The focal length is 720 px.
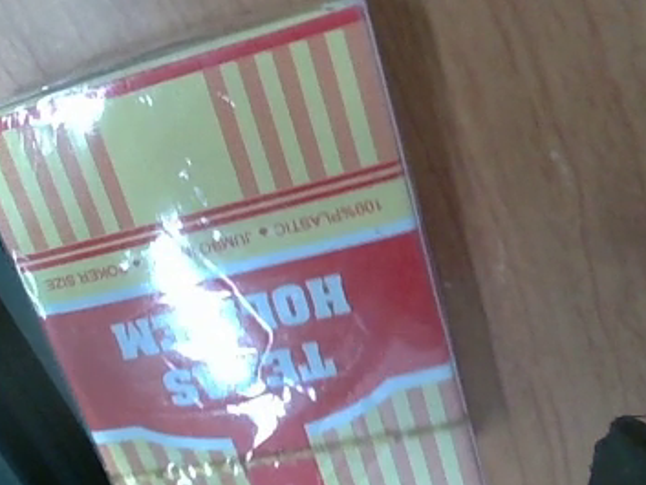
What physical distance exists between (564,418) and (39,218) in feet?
0.34

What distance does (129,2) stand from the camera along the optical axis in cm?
11.5

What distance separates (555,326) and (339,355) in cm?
4.4

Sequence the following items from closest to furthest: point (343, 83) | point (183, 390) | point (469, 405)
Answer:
point (343, 83) → point (183, 390) → point (469, 405)

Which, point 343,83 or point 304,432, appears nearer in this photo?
point 343,83

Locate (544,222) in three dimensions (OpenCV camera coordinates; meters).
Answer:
(0.038, -0.004, 0.129)

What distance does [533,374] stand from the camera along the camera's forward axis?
142 mm

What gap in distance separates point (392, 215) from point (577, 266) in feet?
0.14

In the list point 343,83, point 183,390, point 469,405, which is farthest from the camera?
point 469,405

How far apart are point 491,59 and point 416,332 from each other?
1.79 inches

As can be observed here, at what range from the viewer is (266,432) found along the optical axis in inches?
4.91

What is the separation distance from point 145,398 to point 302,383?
0.090 ft

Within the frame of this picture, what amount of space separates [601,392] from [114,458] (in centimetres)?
9.1

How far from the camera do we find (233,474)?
12.9 cm

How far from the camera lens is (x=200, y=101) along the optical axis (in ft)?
0.34

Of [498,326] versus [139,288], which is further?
[498,326]

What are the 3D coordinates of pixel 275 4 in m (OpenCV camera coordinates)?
(-0.008, -0.039, 0.115)

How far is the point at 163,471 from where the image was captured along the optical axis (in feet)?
0.42

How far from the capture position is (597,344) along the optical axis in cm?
13.9

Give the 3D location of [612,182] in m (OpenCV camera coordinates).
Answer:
(0.048, -0.010, 0.126)

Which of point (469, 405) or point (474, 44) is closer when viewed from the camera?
point (474, 44)

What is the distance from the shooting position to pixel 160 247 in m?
0.11

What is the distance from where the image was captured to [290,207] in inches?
4.26
